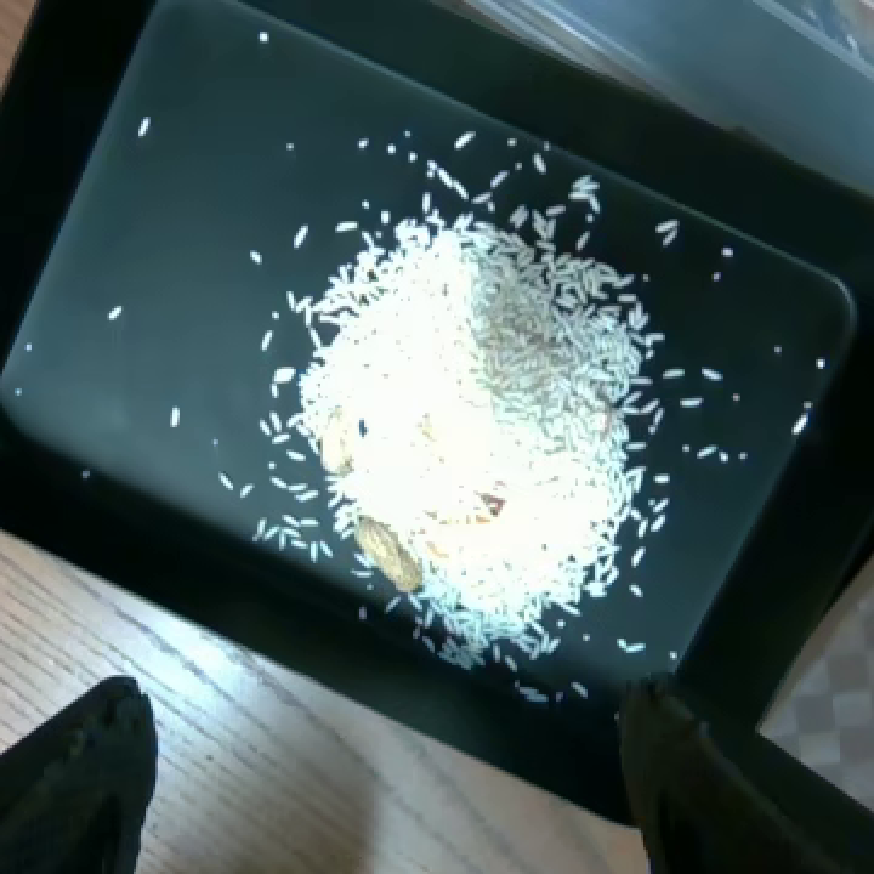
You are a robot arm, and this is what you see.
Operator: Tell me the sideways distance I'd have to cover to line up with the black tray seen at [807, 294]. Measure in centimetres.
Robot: 13.6 cm to the right.
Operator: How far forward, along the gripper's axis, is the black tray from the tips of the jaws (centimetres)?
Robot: 17.3 cm.
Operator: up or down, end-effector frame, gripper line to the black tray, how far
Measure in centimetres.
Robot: 0.4 cm up.
